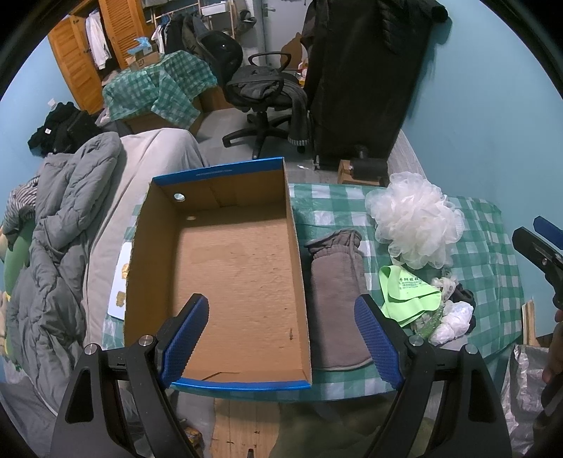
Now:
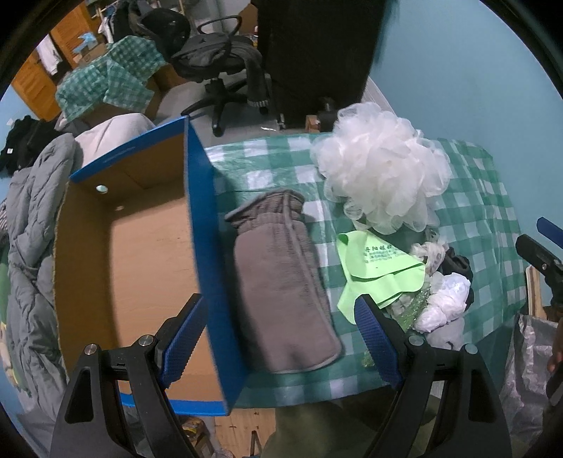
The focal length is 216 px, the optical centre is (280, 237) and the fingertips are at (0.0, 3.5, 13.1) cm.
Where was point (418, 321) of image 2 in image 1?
[434, 335]
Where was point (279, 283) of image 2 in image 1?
[345, 297]
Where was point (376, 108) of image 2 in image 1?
[419, 177]
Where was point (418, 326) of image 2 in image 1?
[433, 338]
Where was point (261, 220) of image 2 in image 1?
[335, 249]
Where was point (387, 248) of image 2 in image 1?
[415, 280]
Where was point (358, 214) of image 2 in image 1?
[397, 252]
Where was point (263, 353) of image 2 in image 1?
[322, 352]
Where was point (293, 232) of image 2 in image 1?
[355, 261]
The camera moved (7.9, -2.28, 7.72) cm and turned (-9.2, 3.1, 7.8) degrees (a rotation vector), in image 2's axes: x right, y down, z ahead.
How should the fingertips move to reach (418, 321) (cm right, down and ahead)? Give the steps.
In image 1: (434, 335)
Lens distortion: too large to triangulate
Estimated depth ≈ 20.7 cm
Right of the camera ≈ 16.7 cm
Down from the camera ≈ 10.1 cm
From the fingertips = (right, down, depth) − fingertips = (16.7, 10.1, 20.7) − (0.0, 3.5, 13.1) = (16.7, 6.6, 7.6) cm
Between the fingers? no
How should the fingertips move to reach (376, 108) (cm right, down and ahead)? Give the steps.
In image 1: (419, 177)
Lens distortion: too large to triangulate
Estimated depth ≈ 18.0 cm
Right of the camera ≈ 10.0 cm
Down from the camera ≈ -13.5 cm
From the fingertips = (right, down, depth) − fingertips = (10.0, -13.5, 18.0) − (0.0, 3.5, 13.1) = (10.0, -17.0, 4.9) cm
Between the fingers? no
